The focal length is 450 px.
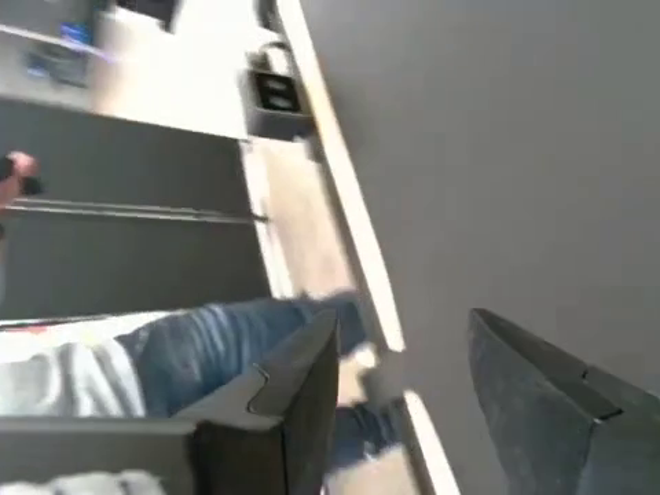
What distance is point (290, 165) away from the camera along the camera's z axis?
2188 mm

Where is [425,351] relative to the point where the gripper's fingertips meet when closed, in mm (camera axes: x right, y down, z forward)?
(35, 38, 135)

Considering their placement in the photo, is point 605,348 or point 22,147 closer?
point 605,348

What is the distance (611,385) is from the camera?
0.063 m

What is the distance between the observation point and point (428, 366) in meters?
0.241

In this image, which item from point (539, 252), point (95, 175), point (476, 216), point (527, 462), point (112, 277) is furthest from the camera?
point (95, 175)

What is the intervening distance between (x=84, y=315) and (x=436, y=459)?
1.837 meters

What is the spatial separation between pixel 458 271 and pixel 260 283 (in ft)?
6.633

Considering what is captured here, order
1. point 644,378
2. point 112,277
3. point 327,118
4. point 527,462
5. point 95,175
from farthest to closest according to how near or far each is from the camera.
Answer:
point 95,175 → point 112,277 → point 327,118 → point 644,378 → point 527,462

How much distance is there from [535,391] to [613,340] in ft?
0.375

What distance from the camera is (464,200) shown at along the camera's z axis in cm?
22.1

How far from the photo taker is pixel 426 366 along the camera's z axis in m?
0.242

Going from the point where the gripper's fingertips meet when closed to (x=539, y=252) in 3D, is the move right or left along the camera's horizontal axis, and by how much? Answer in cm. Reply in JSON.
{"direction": "right", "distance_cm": 7.2}

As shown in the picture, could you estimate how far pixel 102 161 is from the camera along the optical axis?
2.086 metres

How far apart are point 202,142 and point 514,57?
94.06 inches

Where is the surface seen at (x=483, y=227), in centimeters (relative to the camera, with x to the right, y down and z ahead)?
(7.4, -1.0, 21.0)

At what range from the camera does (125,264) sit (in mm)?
1929

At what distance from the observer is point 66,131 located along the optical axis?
2.069 m

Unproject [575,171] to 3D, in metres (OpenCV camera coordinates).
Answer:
(0.098, -0.031, 0.171)

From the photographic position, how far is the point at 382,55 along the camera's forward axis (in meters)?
0.279

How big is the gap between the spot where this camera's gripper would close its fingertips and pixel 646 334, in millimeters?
103

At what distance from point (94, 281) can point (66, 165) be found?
55.0 centimetres

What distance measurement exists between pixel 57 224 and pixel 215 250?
64.2 centimetres

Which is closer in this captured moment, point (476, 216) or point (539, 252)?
point (539, 252)

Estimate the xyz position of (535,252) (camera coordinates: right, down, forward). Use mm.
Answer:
(89, 2, 186)

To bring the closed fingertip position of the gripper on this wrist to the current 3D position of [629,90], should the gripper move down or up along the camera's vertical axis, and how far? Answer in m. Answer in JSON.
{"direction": "up", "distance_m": 0.077}

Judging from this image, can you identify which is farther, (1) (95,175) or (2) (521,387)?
(1) (95,175)
